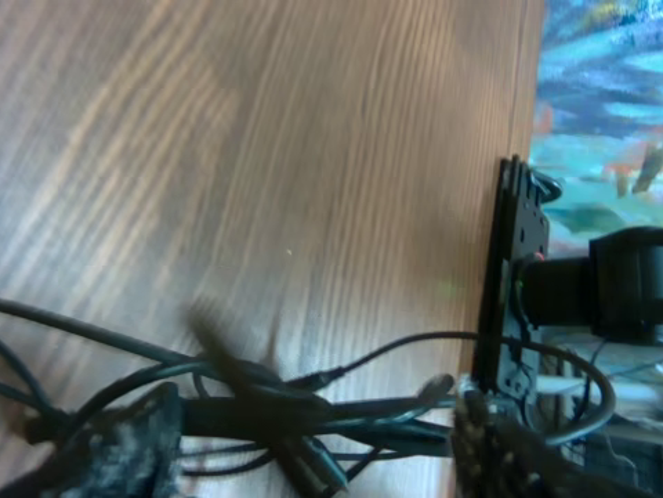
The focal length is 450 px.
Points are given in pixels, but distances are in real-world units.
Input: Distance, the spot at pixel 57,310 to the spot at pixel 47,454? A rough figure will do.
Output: 6 centimetres
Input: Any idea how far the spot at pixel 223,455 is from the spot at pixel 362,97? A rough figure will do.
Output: 28 centimetres
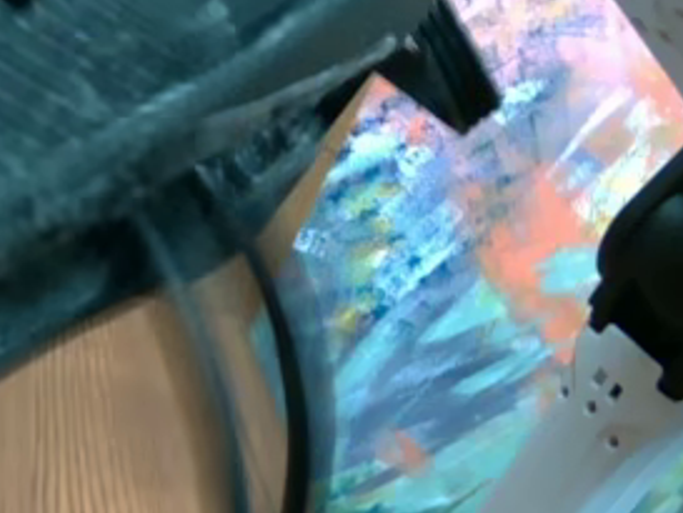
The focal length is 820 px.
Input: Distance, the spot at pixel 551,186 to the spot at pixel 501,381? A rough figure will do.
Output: 32 centimetres
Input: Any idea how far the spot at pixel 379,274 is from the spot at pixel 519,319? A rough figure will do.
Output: 24 centimetres
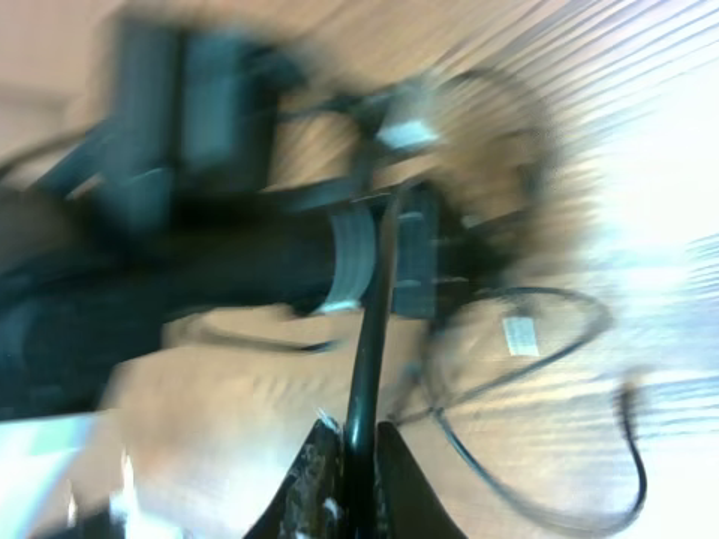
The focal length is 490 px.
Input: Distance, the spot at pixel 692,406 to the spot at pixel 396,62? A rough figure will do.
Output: 36 centimetres
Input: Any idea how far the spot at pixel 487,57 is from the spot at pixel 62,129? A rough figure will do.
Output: 90 centimetres
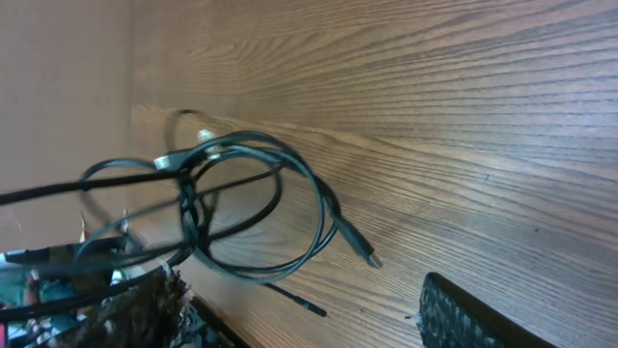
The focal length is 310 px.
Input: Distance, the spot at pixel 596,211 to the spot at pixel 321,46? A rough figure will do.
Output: 31 centimetres
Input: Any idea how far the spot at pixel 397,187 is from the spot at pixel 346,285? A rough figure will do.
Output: 14 centimetres
